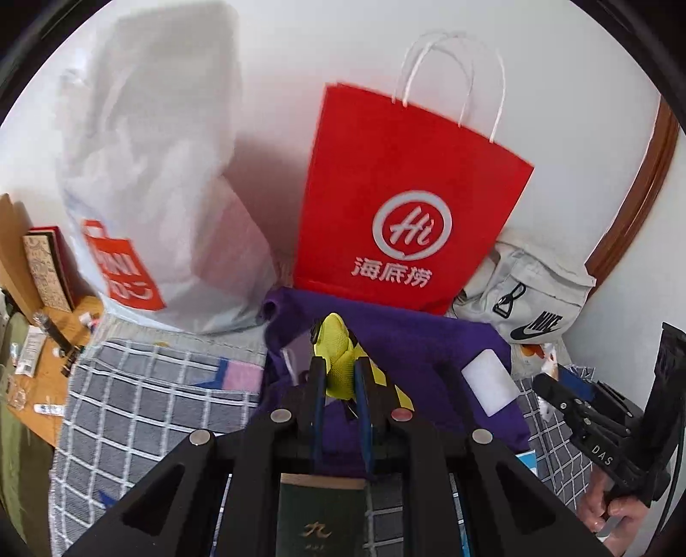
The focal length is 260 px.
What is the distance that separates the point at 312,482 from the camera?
0.167m

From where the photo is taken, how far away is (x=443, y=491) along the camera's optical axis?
4.7 centimetres

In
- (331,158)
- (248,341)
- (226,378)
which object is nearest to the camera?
(331,158)

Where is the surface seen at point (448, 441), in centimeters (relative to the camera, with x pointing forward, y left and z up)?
(7.0, -3.5, -4.6)

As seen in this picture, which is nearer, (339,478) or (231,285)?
(339,478)

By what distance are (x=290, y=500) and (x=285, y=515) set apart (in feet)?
0.045

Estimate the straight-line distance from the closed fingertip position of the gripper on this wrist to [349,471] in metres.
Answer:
0.146

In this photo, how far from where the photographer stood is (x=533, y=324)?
14.03 inches

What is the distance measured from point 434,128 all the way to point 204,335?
327 mm

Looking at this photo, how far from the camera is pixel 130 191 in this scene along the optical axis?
12.2cm

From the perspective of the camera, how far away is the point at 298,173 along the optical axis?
0.314m

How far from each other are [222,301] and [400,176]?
20.9 centimetres

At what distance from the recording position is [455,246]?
27.6 cm

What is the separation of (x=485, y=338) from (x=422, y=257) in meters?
0.184

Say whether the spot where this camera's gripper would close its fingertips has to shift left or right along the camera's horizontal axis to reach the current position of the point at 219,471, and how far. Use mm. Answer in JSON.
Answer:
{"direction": "left", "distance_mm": 37}

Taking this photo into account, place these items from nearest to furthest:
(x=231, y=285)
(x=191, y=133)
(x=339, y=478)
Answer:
(x=191, y=133)
(x=339, y=478)
(x=231, y=285)

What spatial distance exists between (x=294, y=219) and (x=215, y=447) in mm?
336

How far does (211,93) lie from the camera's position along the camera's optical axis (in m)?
0.110

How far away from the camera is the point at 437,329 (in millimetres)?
356

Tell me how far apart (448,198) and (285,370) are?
242mm

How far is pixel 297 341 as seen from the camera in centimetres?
28.9

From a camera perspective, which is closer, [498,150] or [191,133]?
[191,133]

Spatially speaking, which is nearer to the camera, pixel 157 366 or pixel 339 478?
pixel 339 478

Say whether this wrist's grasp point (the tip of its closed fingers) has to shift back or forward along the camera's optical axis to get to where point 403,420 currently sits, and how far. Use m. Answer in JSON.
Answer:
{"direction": "back", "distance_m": 0.055}

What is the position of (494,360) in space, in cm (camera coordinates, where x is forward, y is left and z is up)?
(30.0, -20.7, -8.4)

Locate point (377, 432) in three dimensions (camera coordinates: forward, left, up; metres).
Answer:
(0.073, -0.012, -0.042)

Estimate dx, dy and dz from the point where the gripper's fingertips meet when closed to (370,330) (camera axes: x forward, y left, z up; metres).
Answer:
(0.212, -0.042, -0.009)
